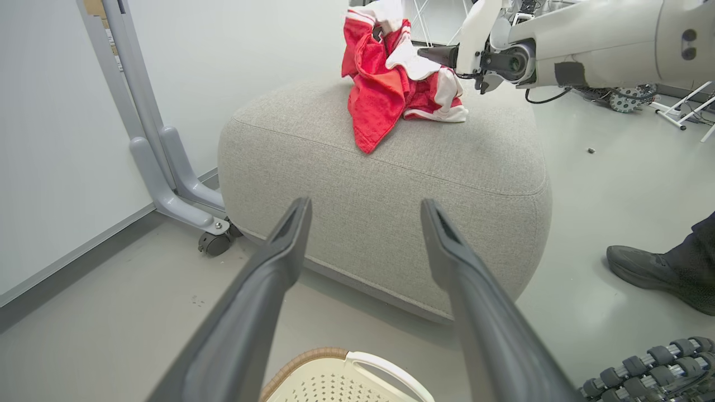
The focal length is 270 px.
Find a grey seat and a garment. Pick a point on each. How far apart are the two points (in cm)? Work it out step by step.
Grey seat: at (467, 163), depth ≈ 37.3 cm
Garment: at (408, 87), depth ≈ 39.6 cm
Offset across the image ≈ 14.0 cm
Depth offset = 39.6 − 37.3 = 2.3 cm
Total distance = √(offset across the image² + depth offset²) = √(14.0² + 2.3²) = 14.2 cm
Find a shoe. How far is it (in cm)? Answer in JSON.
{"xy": [641, 267], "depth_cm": 64.2}
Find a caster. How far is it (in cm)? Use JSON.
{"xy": [214, 244], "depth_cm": 64.5}
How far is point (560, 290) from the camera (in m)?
0.64
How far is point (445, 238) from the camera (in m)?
0.10
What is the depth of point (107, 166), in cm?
55.0
